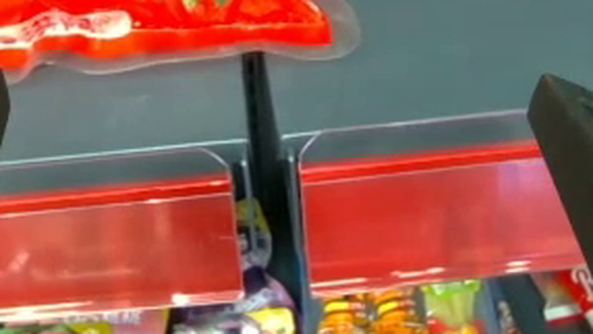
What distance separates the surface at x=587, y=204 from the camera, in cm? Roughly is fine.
Around 11 cm
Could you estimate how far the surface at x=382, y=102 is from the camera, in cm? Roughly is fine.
Around 21 cm
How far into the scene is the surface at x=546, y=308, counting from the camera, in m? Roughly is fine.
Around 0.60 m
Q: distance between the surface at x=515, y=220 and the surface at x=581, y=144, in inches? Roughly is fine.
Around 4 in
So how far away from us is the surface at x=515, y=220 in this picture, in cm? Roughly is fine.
Around 21 cm
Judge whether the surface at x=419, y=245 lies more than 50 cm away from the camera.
Nope
